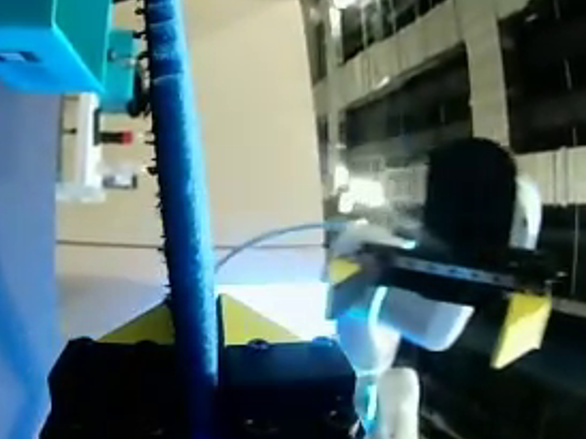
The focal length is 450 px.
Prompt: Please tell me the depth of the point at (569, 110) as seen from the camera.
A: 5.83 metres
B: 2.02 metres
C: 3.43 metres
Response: C

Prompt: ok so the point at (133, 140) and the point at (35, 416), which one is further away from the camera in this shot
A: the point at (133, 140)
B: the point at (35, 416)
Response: A

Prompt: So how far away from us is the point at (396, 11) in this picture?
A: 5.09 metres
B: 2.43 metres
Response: A

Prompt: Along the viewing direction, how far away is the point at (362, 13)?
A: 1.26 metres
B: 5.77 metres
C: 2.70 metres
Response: B

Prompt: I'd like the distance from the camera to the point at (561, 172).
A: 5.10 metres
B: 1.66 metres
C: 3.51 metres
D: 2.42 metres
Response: C

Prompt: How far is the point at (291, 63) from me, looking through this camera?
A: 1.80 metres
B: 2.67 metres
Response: B

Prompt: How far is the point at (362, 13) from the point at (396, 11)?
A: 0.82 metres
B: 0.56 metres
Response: A

